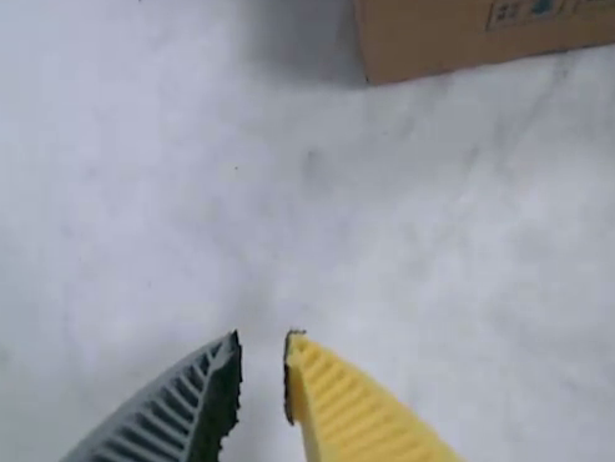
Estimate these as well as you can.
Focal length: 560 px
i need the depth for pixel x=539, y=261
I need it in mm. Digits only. 176
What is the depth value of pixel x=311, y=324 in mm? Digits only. 181
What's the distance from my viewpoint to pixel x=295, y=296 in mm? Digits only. 184
